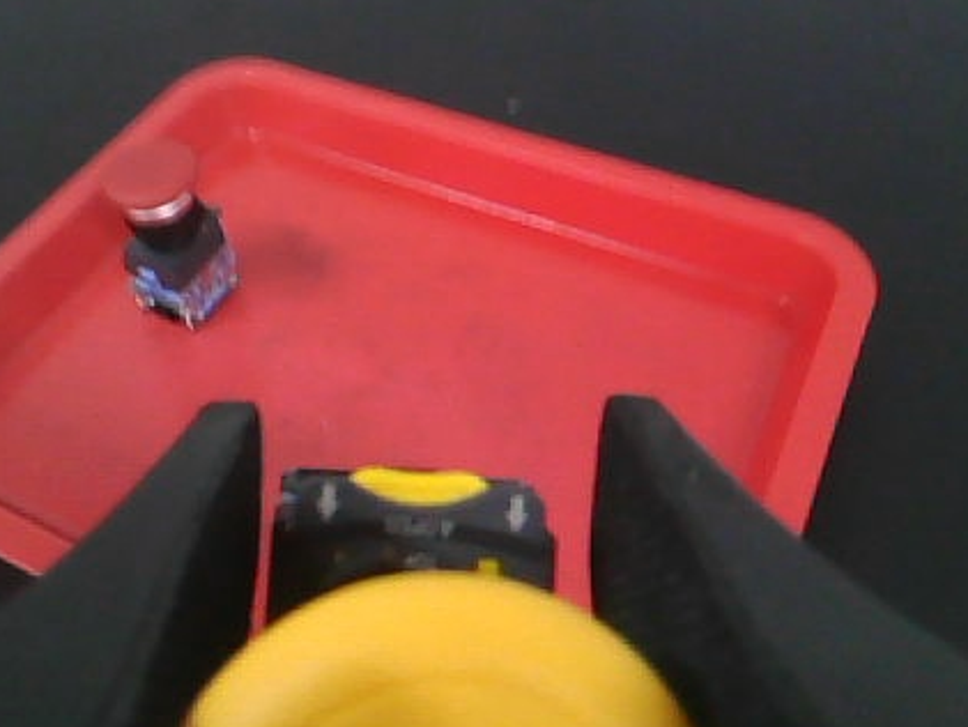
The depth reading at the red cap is 43.8 cm.
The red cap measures 3.5 cm across.
